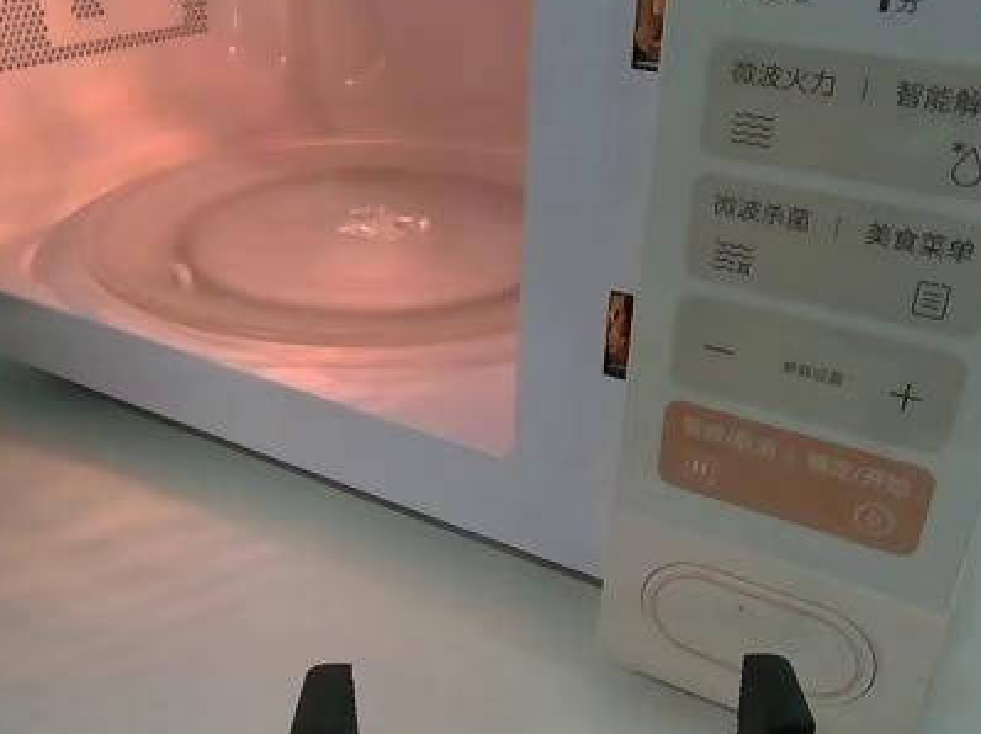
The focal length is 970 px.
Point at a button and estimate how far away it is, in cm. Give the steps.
Position in the image: (713, 614)
Edges: (645, 592), (873, 672)
Apparent span = √((873 − 645)² + (672 − 592)²) = 242 px
Actual span ≈ 5.7 cm
Distance from the camera = focal length × actual span / apparent span = 970 × 5.7 / 242 = 22.8 cm
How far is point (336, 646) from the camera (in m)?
0.29
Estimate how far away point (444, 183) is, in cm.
51.5
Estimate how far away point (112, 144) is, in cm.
48.8
